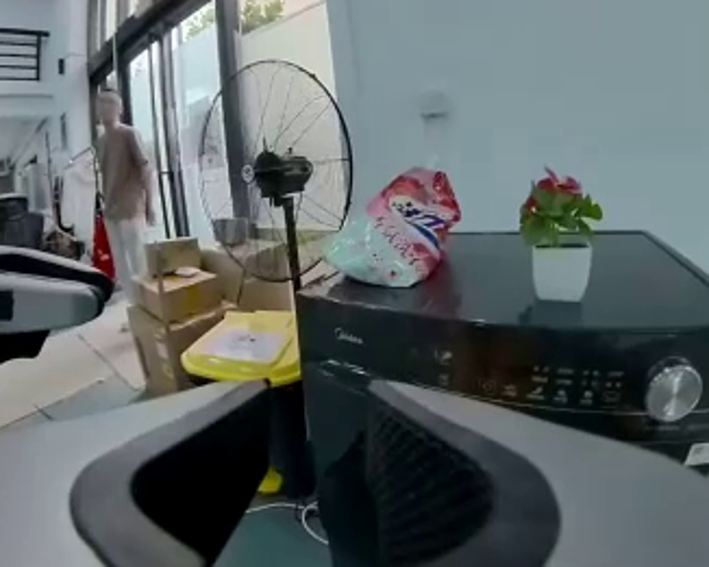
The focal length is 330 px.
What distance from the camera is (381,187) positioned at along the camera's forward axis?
3.830 feet

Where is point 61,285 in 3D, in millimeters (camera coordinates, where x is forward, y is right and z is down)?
(157, -177, 9)

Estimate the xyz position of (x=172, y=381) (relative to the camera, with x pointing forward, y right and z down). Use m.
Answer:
(1.253, -0.743, 0.434)

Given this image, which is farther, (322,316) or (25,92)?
(25,92)

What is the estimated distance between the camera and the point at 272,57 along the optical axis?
152.2cm

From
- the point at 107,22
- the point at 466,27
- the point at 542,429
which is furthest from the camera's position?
the point at 107,22

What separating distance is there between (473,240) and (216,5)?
83.32 inches

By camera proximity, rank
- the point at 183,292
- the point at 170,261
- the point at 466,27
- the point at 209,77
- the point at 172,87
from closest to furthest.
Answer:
the point at 466,27
the point at 183,292
the point at 170,261
the point at 209,77
the point at 172,87

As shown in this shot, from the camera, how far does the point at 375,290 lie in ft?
1.58

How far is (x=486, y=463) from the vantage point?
7.1cm

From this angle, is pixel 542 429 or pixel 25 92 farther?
pixel 25 92

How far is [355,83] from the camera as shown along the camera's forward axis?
1.04 m

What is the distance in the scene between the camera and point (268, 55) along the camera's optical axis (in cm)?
152.9

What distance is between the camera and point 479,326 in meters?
0.36

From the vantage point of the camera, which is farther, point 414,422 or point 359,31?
point 359,31

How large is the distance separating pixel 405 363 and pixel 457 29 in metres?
1.02

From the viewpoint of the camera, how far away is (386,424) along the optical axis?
10.7 cm

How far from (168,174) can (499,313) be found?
2660mm

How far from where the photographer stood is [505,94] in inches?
33.59

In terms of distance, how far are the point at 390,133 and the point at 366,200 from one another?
0.26m

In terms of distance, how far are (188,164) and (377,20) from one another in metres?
1.82

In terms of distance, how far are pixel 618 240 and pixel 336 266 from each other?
0.56 m

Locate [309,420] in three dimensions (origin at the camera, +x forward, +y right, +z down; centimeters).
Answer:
(57.3, -7.5, 24.5)
